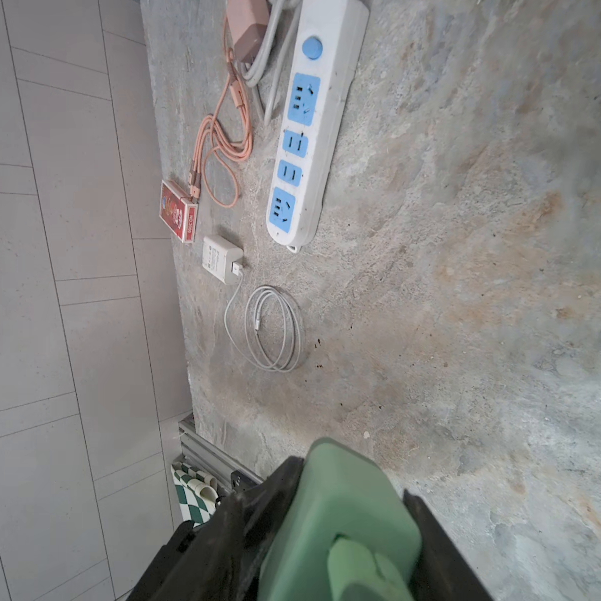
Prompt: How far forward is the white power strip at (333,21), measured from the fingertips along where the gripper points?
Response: About 27.6 cm, forward only.

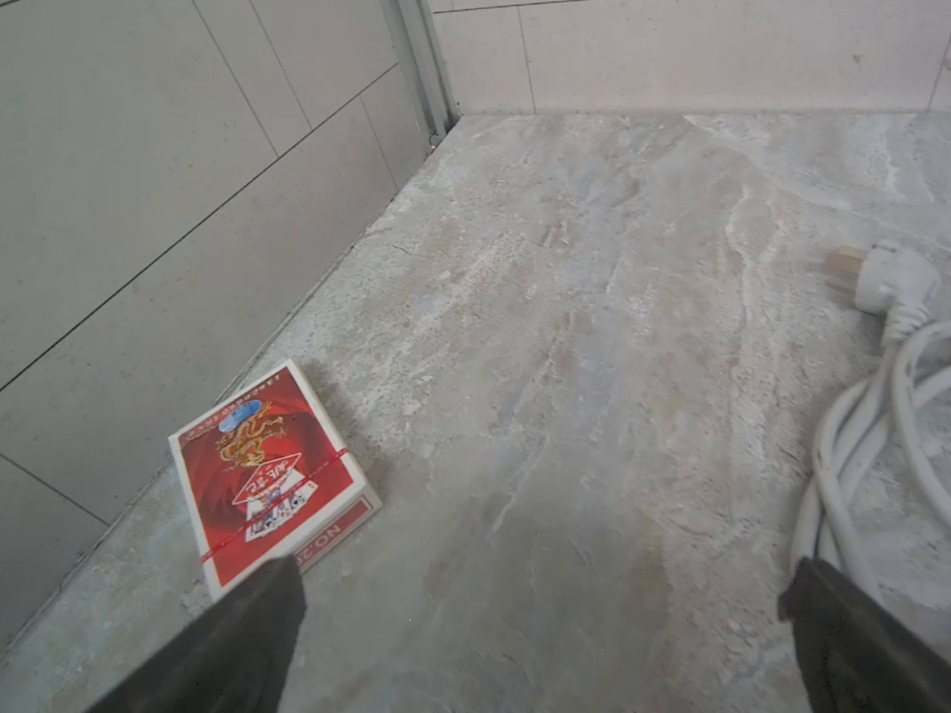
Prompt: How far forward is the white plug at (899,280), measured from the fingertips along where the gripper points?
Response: About 12.9 cm, forward only.

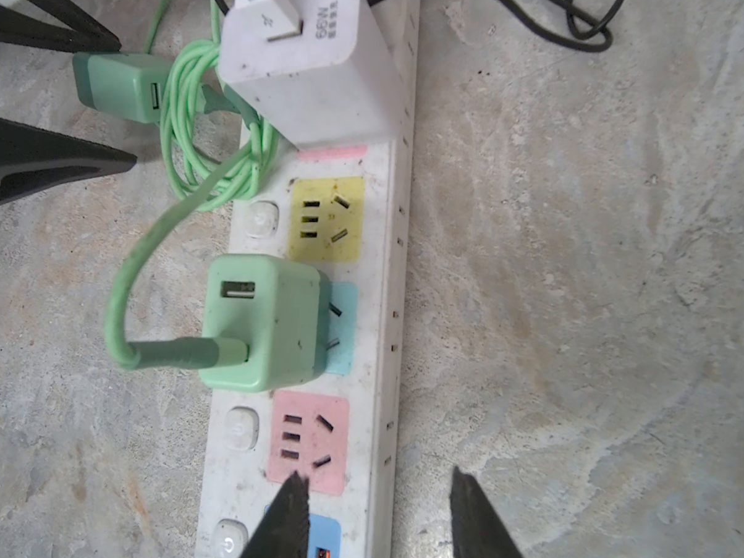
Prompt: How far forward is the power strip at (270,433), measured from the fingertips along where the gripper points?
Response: About 6.3 cm, forward only.

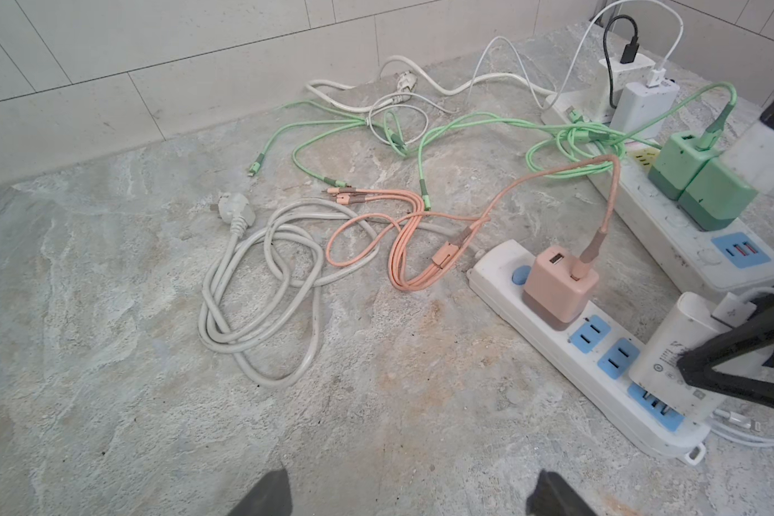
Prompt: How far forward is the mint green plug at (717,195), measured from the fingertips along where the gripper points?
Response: About 25.0 cm, forward only.

